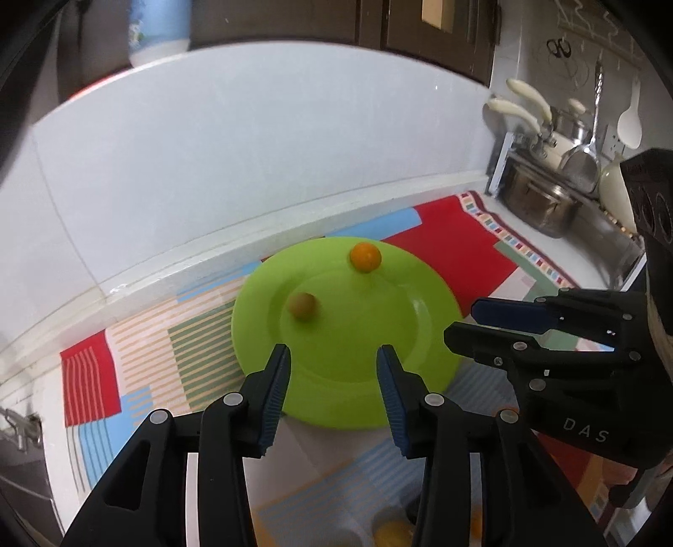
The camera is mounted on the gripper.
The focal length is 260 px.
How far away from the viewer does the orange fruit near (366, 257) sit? Roughly 10.9 inches
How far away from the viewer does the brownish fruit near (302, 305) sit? Roughly 9.0 inches
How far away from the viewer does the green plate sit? Roughly 9.5 inches
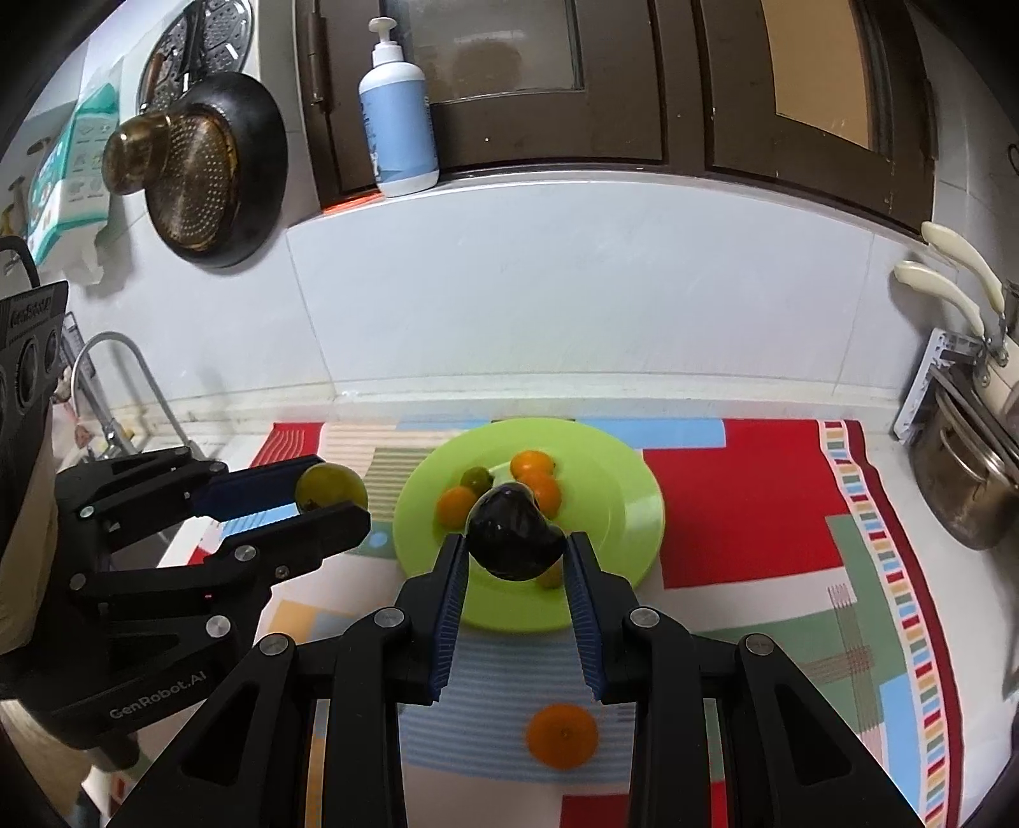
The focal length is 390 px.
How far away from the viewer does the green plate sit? Roughly 13.7 inches
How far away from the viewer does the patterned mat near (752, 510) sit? Roughly 11.7 inches
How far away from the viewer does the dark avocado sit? Roughly 4.4 inches
